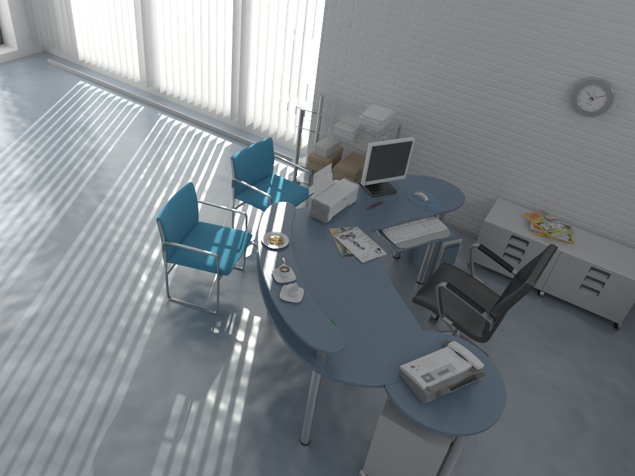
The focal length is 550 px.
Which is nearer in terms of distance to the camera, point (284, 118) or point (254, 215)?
point (254, 215)

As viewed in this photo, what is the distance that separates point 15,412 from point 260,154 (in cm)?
253

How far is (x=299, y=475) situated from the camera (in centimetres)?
304

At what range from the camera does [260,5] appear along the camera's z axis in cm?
507

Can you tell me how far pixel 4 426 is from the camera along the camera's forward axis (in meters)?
3.06

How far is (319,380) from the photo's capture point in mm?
2828

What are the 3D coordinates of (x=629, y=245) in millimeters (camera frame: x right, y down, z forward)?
(2486, 57, 4387)

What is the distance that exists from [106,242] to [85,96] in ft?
9.08

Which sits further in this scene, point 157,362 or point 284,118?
point 284,118

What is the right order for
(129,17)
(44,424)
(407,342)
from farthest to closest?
1. (129,17)
2. (44,424)
3. (407,342)

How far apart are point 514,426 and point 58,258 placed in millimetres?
3442

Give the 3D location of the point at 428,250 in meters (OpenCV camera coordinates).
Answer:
(0.85, 0.09, 4.23)

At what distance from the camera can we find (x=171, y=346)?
3638 millimetres

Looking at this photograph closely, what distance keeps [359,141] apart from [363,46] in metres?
0.80

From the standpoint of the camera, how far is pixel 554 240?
4.29 meters

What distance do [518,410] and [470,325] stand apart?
0.63 meters

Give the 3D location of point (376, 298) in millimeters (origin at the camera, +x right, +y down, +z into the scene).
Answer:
(337, 344, 3127)

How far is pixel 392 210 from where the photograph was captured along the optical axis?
3.86 metres

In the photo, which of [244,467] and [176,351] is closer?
[244,467]

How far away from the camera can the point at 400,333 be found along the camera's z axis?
2933 mm

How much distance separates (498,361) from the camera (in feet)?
12.7

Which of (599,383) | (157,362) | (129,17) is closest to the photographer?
(157,362)

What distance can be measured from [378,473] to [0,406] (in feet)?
7.14
